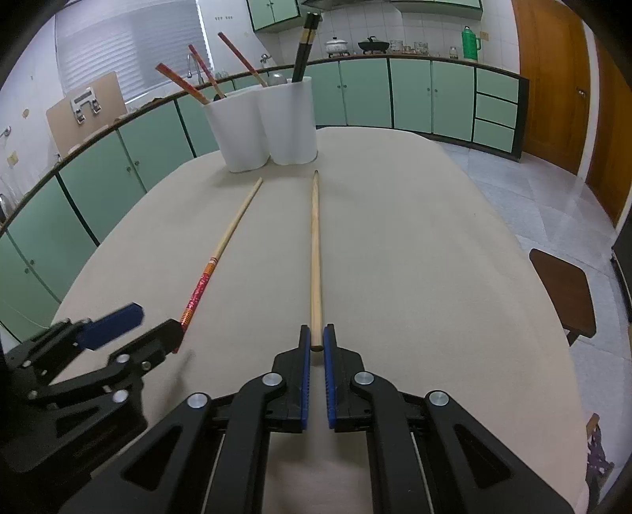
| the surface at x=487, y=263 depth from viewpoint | 150 millimetres. |
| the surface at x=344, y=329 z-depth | 137 millimetres. |
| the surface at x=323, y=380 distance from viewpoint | 115 millimetres. |
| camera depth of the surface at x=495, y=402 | 86 millimetres. |
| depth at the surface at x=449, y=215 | 195 millimetres. |
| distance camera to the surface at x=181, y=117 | 1151 millimetres. |
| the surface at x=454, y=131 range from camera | 1548 millimetres. |
